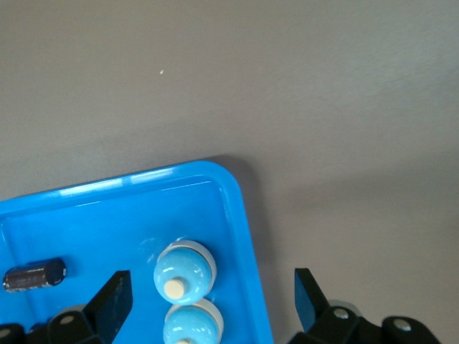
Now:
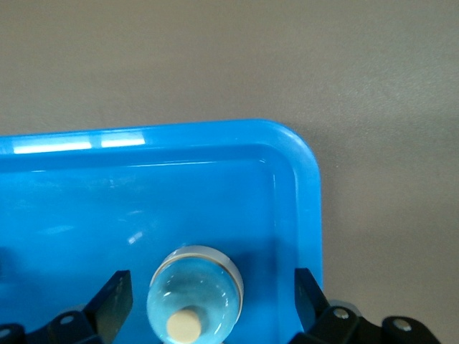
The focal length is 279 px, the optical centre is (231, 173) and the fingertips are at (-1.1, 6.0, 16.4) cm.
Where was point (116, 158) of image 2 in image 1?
[124, 192]
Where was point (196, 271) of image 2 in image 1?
[180, 256]
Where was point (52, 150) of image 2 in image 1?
[84, 193]
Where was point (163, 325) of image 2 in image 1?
[162, 288]
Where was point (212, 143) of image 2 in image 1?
[176, 178]
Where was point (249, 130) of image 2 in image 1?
[194, 168]
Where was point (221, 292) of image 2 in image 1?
[196, 267]
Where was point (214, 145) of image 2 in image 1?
[177, 179]
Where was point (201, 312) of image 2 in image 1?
[184, 280]
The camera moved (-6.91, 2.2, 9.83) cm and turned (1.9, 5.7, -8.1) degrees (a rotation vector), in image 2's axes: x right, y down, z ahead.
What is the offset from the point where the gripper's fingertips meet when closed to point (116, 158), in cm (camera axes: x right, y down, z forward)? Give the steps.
Same point in image 1: (124, 192)
Lens distortion: small
Corrected for the turn = (124, 192) rotated by (-1.9, -5.7, 8.1) degrees = (88, 184)
Disparity in x = 88 − 116 = -28 px
Pixels from centre = 88 − 231 = -143 px
Depth = (focal length × move right − pixels from centre × move ahead) ÷ disparity = (279 × (-6.91) − (-143) × 9.83) ÷ (-28) = (-1927.89 − (-1405.69)) ÷ (-28) = -522.2 ÷ (-28) = 18.7 cm
Right of the camera = (x − centre x) × depth ÷ focal length = (116 − 231) × 18.7 ÷ 279 = -7.7 cm
Down from the camera = (y − centre y) × depth ÷ focal length = (158 − 173) × 18.7 ÷ 279 = -1.0 cm
Offset = (right, down, depth) − fingertips = (-7.7, -1.0, 18.7) − (-1.1, 6.0, 16.4) = (-6.6, -7.0, 2.3) cm
If I closed now, would that point be between the fingertips? no
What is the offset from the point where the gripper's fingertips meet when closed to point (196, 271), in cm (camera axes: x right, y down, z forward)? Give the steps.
Same point in image 1: (180, 256)
Lens distortion: small
Corrected for the turn = (180, 256) rotated by (-1.9, -5.7, 8.1) degrees = (138, 258)
Disparity in x = 138 − 196 = -58 px
Pixels from centre = 138 − 231 = -93 px
Depth = (focal length × move right − pixels from centre × move ahead) ÷ disparity = (279 × (-6.91) − (-93) × 9.83) ÷ (-58) = (-1927.89 − (-914.19)) ÷ (-58) = -1013.7 ÷ (-58) = 17.5 cm
Right of the camera = (x − centre x) × depth ÷ focal length = (196 − 231) × 17.5 ÷ 279 = -2.2 cm
Down from the camera = (y − centre y) × depth ÷ focal length = (271 − 173) × 17.5 ÷ 279 = 6.1 cm
Offset = (right, down, depth) − fingertips = (-2.2, 6.1, 17.5) − (-1.1, 6.0, 16.4) = (-1.1, 0.1, 1.1) cm
If I closed now, would that point be between the fingertips? maybe
